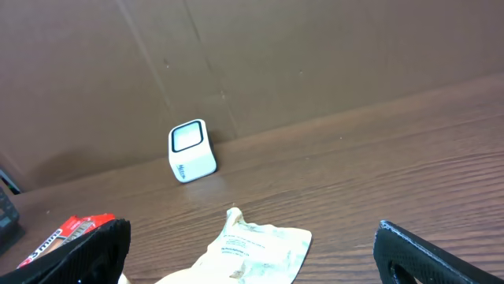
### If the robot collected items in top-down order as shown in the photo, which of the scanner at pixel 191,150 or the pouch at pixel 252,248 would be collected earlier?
the scanner

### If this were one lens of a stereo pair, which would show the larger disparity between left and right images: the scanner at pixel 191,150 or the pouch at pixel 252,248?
the pouch

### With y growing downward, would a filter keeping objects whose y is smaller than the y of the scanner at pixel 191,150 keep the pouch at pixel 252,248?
no

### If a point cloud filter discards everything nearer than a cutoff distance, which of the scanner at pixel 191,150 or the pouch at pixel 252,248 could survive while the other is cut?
the scanner

